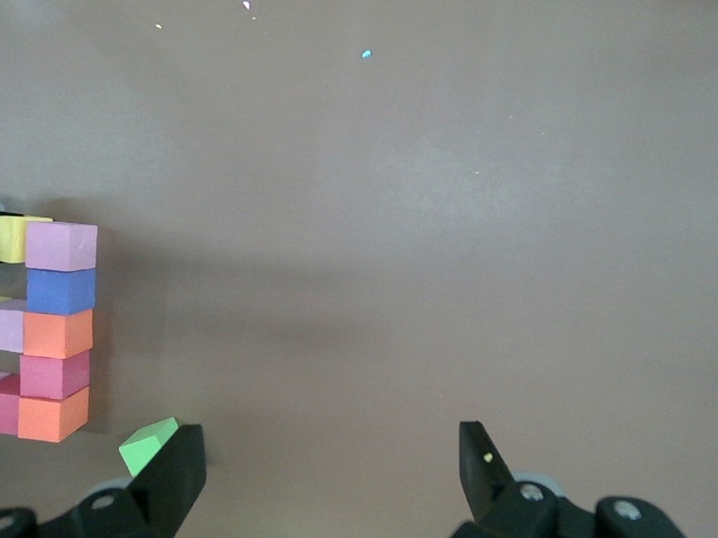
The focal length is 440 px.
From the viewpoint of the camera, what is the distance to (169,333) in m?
0.645

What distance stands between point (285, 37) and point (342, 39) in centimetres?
7.8

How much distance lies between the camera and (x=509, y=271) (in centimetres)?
61.4

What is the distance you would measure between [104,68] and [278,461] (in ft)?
2.047

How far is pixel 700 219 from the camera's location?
1.946 ft

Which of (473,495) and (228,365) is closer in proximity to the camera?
(473,495)

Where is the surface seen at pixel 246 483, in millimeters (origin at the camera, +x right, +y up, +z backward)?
(-179, -330, -668)

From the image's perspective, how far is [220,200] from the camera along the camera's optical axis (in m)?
0.619

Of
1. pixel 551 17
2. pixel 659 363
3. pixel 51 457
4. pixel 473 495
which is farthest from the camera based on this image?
pixel 51 457

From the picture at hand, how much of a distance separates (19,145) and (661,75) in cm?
89.8

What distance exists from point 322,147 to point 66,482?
658 mm

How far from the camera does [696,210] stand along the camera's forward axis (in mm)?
592

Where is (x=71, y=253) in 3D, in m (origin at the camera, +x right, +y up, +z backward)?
(-0.392, 0.023, -0.581)

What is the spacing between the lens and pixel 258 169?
611 millimetres

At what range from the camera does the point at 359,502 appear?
66.4cm

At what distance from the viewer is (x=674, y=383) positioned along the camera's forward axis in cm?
62.2

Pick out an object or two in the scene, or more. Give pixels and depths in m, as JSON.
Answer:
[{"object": "green cube", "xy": [147, 445], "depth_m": 0.602}]

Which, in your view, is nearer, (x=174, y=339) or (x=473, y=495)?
(x=473, y=495)
